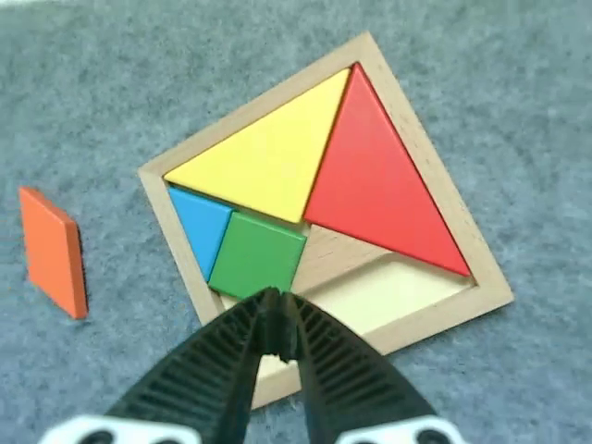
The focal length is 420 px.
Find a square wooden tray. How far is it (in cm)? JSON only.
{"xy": [490, 288], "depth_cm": 15.4}
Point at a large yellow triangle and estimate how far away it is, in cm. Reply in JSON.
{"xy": [264, 157], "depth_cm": 17.7}
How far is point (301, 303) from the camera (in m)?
0.121
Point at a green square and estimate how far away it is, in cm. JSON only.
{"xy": [257, 256], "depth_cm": 17.6}
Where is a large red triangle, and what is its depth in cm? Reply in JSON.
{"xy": [379, 185], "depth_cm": 16.5}
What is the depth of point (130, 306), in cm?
20.2
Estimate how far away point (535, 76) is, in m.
0.162
